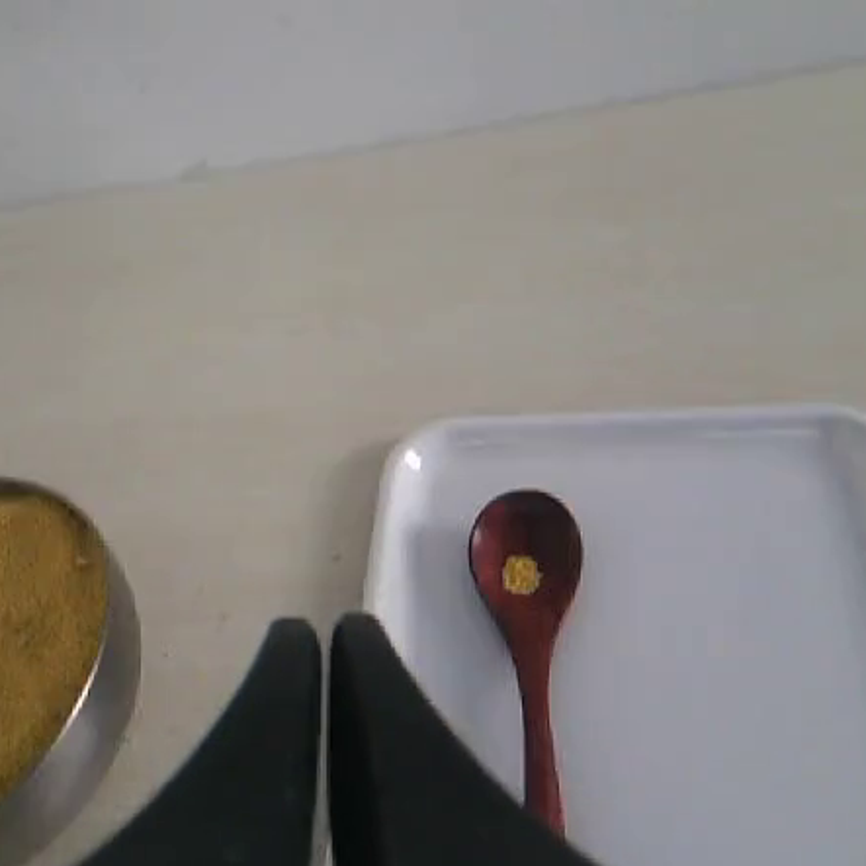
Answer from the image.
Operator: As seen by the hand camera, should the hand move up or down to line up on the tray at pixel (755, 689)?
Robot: Needs to go down.
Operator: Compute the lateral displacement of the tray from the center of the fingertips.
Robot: 14.2 centimetres right, roughly.
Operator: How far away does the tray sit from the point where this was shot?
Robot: Approximately 31.8 centimetres.
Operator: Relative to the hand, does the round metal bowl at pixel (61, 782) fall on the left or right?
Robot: Left, that's it.
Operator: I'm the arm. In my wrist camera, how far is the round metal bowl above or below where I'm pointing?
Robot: Jog 12.4 centimetres down.
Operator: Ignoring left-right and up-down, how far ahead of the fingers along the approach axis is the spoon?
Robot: Approximately 22.3 centimetres.
